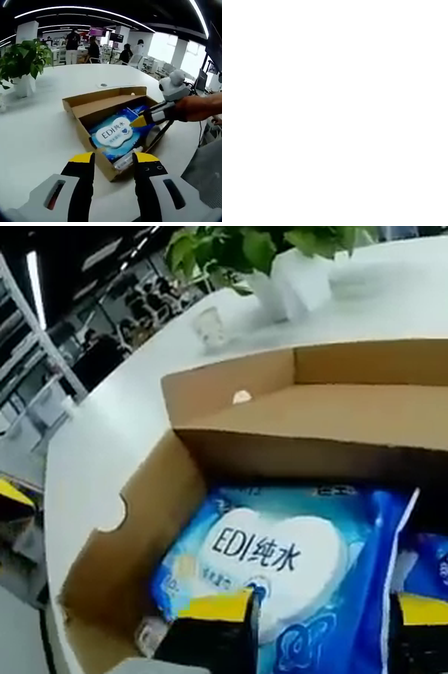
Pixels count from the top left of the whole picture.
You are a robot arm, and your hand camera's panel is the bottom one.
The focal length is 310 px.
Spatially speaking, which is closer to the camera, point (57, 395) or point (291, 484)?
point (291, 484)

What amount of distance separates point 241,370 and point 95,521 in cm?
32.5

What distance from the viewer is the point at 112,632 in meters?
0.203

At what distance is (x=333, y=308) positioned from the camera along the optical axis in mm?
512

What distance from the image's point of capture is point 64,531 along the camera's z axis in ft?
1.665

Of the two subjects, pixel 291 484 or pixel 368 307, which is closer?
pixel 291 484

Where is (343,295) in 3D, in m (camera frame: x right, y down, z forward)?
(0.222, -0.317, 0.544)

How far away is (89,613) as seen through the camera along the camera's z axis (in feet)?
0.643

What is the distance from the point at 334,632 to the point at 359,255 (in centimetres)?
103.0

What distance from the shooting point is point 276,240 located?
40.9 cm

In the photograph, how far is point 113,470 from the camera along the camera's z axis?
0.532 meters

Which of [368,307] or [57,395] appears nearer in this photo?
[368,307]

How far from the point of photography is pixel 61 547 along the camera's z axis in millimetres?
472

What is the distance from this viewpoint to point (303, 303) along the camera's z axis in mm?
515

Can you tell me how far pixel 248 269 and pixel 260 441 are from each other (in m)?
0.406

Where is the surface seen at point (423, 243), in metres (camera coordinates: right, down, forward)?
(0.517, -0.613, 0.620)

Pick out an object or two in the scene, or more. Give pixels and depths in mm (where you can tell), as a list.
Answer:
- open shoe box (442, 429)
- blue wipes pack (281, 576): 143 mm
- folded-back lid (429, 368): 214 mm

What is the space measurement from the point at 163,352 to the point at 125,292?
5453 millimetres
